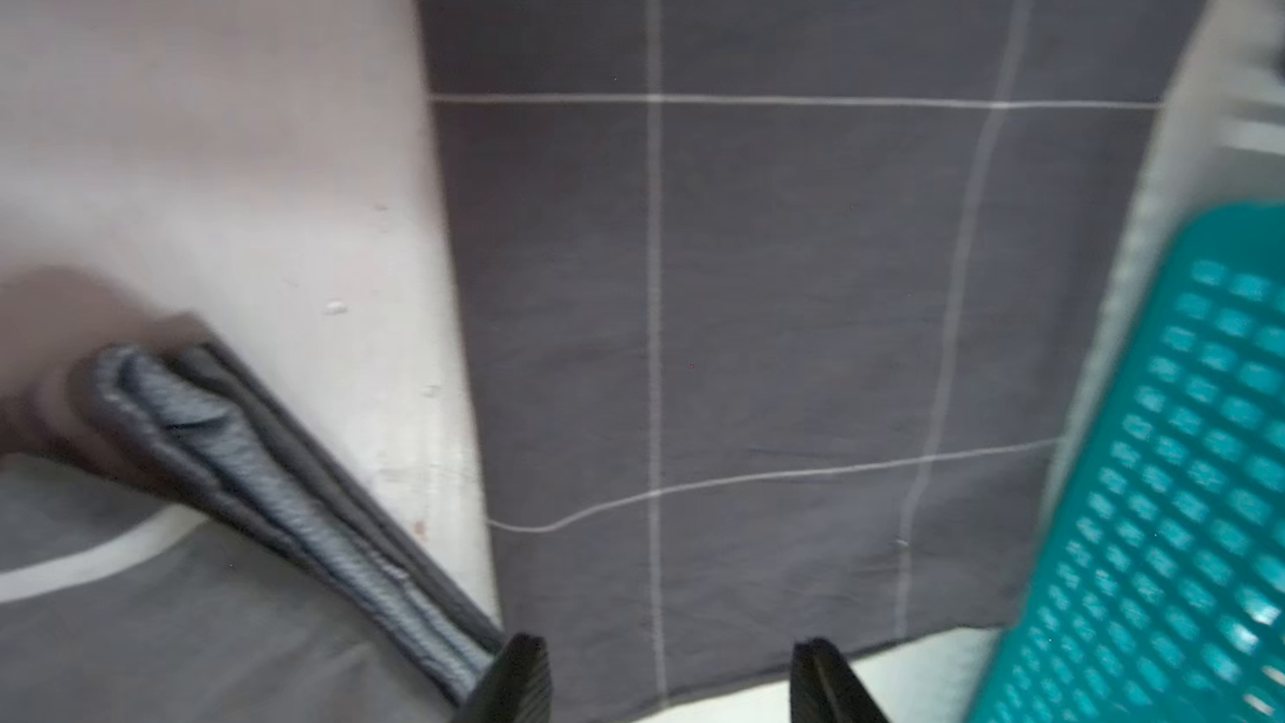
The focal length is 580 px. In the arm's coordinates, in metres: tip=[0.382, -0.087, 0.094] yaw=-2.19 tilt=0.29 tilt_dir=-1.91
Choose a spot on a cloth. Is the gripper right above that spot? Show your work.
Cloth: pixel (801, 64)
Going straight down, the gripper lands at: (597, 450)
Gap right in the picture: about 0.049 m
Gap up in the picture: about 0.088 m
Picture right, in the arm's axes = (cos(yaw), sin(yaw)) = (cos(-2.19), sin(-2.19)) = (-0.580, -0.814)
Picture up, in the arm's axes = (-sin(yaw), cos(yaw)) = (0.814, -0.580)
Move = gap right * picture right + gap up * picture up = 0.049 * (-0.580, -0.814) + 0.088 * (0.814, -0.580) = (0.043, -0.091) m
Target = tip + move = (0.382, -0.087) + (0.043, -0.091) = (0.425, -0.178) m
Length of the move = sqrt(0.043^2 + (-0.091)^2) = 0.101 m
Lined up (within 0.02 m)? 0.101 >= 0.02, so no
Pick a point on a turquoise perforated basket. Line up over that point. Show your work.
Turquoise perforated basket: pixel (1234, 707)
Going straight down, the gripper lands at: (597, 450)
Gap right in the picture: about 0.166 m
Gap up in the picture: about -0.069 m
Picture right, in the arm's axes = (cos(yaw), sin(yaw)) = (cos(-2.19), sin(-2.19)) = (-0.580, -0.814)
Picture up, in the arm's axes = (-sin(yaw), cos(yaw)) = (0.814, -0.580)
Move = gap right * picture right + gap up * picture up = 0.166 * (-0.580, -0.814) + (-0.069) * (0.814, -0.580) = (-0.152, -0.095) m
Target = tip + move = (0.382, -0.087) + (-0.152, -0.095) = (0.230, -0.182) m
Length of the move = sqrt((-0.152)^2 + (-0.095)^2) = 0.179 m
Lined up already (within 0.02 m)? 0.179 >= 0.02, so no
